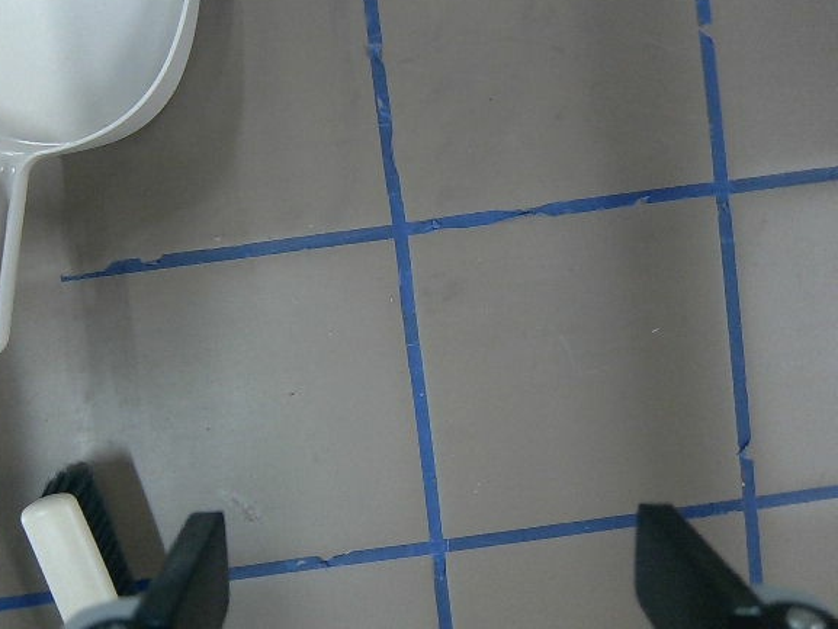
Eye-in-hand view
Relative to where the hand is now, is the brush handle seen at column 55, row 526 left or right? left
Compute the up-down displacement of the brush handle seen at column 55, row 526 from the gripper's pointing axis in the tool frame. down: 13.9 centimeters
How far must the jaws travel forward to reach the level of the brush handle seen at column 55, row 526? 27.7 centimeters
